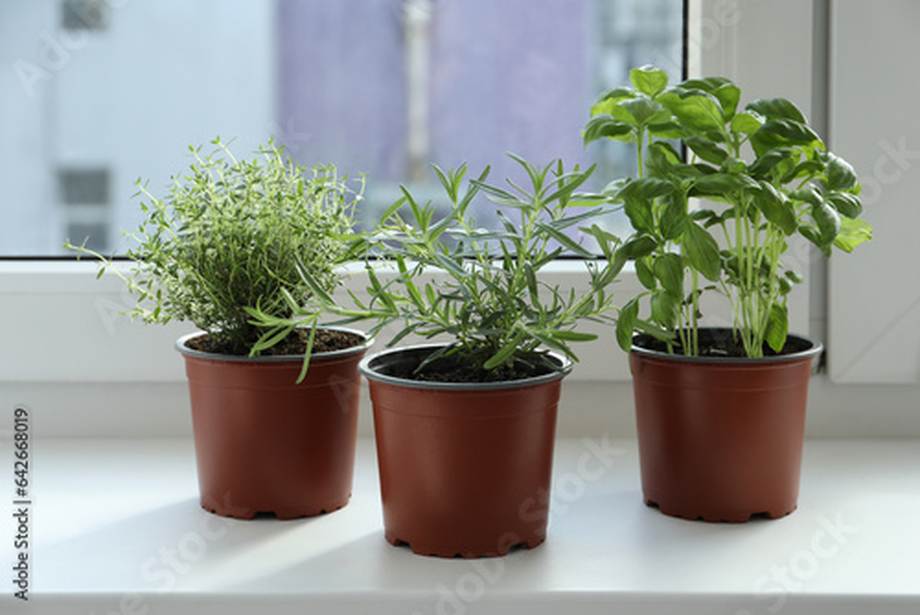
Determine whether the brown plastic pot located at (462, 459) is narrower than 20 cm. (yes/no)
Yes

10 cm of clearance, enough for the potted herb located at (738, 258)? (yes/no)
No

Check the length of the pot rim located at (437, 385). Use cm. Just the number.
12.9

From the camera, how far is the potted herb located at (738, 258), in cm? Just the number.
99.4

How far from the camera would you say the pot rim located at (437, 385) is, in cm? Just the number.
90.0

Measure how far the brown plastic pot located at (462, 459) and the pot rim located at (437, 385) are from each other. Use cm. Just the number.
4.7

